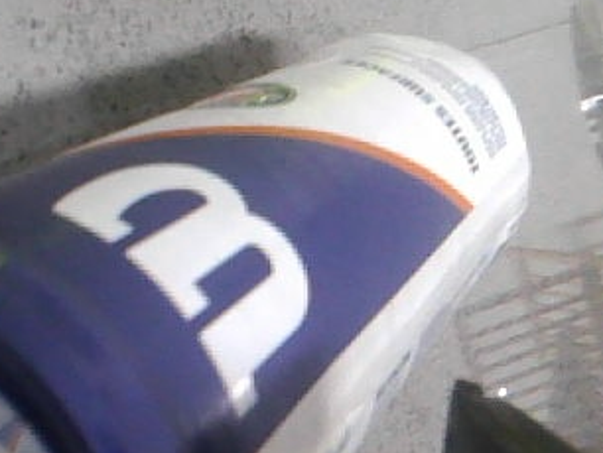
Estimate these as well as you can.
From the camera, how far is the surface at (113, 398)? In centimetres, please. 9.7 centimetres.
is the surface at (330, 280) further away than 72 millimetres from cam Yes.
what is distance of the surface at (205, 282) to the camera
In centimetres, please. 11.9 centimetres.
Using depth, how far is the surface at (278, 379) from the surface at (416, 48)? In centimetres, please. 14.0 centimetres.
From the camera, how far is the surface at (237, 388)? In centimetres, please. 11.4 centimetres.
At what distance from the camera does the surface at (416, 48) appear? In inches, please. 9.6 inches.
